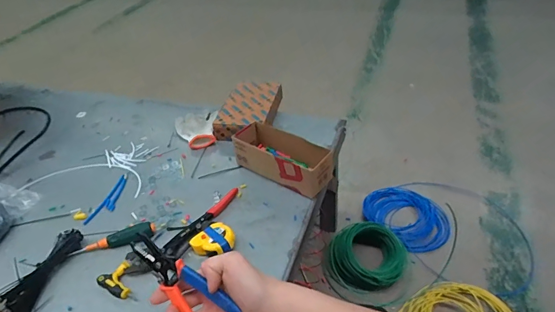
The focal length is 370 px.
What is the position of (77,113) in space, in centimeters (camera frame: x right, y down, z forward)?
(-63.5, -13.4, 120.4)

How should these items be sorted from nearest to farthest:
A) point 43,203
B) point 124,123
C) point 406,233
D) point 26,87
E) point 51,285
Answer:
1. point 51,285
2. point 43,203
3. point 124,123
4. point 406,233
5. point 26,87

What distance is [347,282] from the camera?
3.653 ft

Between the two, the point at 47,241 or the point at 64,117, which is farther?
the point at 64,117

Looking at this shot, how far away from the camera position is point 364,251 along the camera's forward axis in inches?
46.65

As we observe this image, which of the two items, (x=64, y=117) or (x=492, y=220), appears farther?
(x=492, y=220)

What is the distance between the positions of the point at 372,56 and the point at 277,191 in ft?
6.41

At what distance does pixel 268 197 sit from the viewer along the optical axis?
32.93 inches

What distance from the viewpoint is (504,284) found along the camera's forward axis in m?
1.11

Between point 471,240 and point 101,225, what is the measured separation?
113.0 centimetres

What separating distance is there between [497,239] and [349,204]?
0.52 m

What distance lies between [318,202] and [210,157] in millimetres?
309

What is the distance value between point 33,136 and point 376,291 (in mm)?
1121

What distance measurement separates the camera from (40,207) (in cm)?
88.4

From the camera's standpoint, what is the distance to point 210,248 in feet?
2.28

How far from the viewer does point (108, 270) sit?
28.18 inches

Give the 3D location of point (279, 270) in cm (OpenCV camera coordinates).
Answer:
(0.4, 21.0, 67.9)

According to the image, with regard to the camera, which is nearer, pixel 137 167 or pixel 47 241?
pixel 47 241

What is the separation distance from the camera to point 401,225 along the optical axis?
1307 mm

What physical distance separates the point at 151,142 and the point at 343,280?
688 millimetres

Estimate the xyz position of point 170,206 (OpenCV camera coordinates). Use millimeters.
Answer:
(-239, 114, 842)

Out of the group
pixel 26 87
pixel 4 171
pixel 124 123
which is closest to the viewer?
pixel 4 171

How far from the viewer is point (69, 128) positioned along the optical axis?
114.4cm
